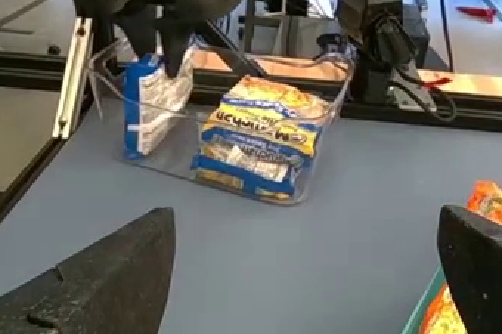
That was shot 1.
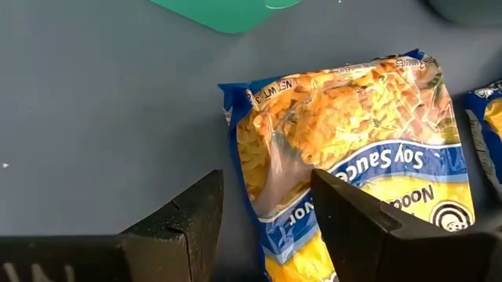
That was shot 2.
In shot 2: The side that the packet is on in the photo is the right.
